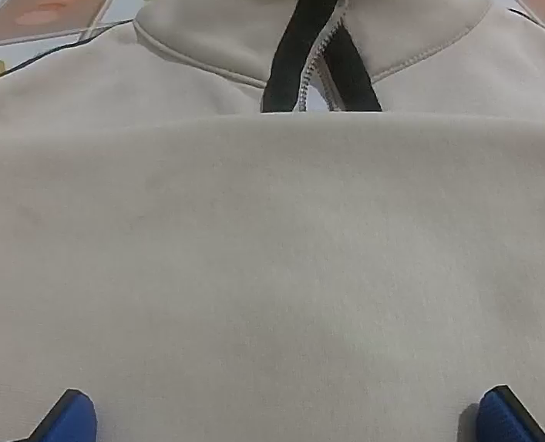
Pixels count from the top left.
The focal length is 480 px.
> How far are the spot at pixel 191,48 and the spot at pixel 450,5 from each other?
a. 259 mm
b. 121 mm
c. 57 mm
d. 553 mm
b
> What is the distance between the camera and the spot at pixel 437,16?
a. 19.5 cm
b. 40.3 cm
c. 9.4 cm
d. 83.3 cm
a
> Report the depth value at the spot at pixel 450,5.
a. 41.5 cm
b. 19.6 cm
b
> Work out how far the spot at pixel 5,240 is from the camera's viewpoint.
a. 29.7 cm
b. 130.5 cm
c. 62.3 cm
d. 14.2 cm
d
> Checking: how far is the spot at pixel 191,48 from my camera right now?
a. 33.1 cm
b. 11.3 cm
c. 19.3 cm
c
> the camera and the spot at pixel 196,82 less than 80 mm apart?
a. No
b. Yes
a
